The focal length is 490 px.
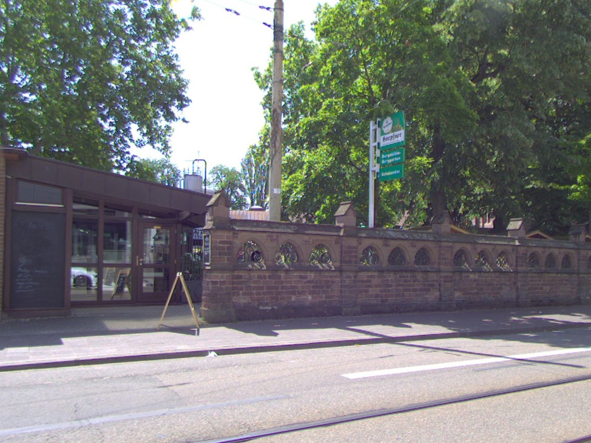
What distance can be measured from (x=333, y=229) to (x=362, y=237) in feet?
3.31

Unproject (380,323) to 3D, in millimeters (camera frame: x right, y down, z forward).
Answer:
(1952, 2244, 11035)

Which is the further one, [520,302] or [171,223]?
[520,302]

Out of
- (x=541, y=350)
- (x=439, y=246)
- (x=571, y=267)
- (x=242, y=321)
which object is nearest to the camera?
(x=541, y=350)

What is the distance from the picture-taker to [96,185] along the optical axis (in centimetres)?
1109

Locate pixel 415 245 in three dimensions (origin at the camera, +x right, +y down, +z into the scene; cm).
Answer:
(348, 67, 1417)

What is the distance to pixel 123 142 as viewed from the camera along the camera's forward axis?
26.6 metres

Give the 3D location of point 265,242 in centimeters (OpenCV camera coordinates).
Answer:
(-72, 49, 1164)

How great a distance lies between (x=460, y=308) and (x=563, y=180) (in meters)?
17.7

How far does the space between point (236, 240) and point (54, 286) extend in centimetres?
403

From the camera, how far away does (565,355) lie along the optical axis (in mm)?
7895

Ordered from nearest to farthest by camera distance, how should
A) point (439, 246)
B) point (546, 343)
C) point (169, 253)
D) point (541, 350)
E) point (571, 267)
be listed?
point (541, 350), point (546, 343), point (169, 253), point (439, 246), point (571, 267)

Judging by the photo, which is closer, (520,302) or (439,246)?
(439,246)

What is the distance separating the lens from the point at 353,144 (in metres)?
14.2

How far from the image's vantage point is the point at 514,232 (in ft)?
53.1

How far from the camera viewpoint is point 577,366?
23.0 ft

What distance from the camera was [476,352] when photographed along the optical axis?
8.15 meters

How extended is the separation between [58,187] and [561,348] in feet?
39.0

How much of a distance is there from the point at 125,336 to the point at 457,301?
10052 millimetres

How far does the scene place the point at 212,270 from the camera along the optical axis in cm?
1084

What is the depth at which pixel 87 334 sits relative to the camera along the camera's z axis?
28.1ft

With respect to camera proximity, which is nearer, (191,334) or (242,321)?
(191,334)

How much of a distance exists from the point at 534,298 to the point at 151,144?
20107mm
